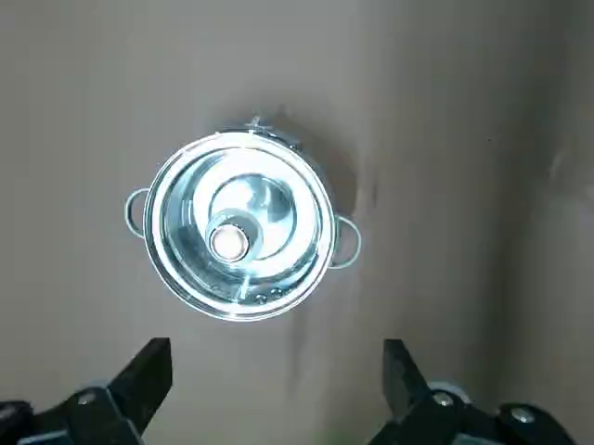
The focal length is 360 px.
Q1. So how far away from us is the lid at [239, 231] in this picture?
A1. Roughly 0.400 m from the viewpoint.

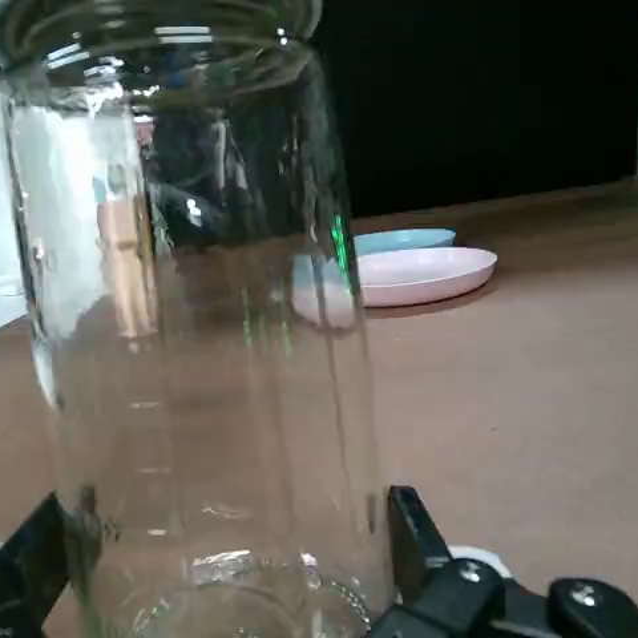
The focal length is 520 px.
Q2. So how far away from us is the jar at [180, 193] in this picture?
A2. Roughly 0.103 m from the viewpoint.

